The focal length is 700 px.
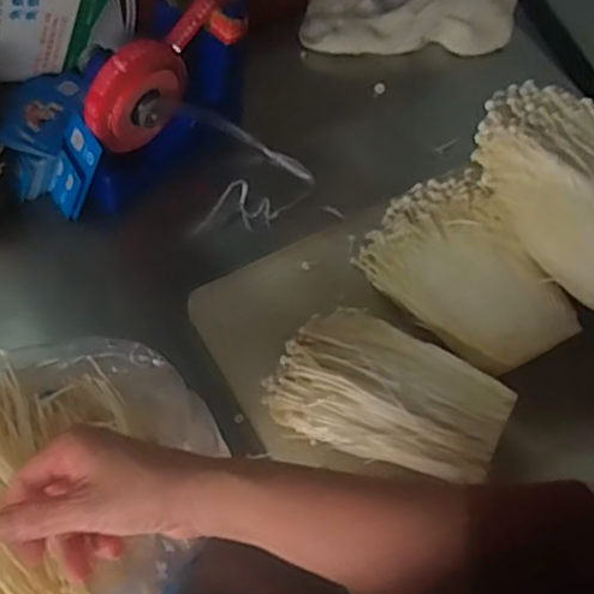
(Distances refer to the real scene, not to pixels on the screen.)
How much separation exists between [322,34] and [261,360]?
353mm

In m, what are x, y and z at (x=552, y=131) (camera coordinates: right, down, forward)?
(0.174, -0.114, 0.538)

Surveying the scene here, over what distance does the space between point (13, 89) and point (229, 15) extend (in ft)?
0.726

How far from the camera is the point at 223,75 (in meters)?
0.662

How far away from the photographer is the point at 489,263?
1.919 feet

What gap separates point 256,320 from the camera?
739 mm

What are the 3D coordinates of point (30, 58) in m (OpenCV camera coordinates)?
(-0.252, -0.224, 0.635)

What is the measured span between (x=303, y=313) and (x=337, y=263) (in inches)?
2.41

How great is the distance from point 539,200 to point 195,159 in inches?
13.19

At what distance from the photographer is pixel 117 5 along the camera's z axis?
65.1 centimetres

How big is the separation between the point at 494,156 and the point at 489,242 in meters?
0.068

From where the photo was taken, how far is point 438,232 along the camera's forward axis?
0.603 meters

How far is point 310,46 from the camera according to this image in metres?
0.767

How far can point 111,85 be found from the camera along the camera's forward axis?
1.895 feet

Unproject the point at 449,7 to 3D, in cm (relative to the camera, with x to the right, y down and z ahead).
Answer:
(14.6, -29.0, 76.2)

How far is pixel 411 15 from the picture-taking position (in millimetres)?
766

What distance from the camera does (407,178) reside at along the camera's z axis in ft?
3.117
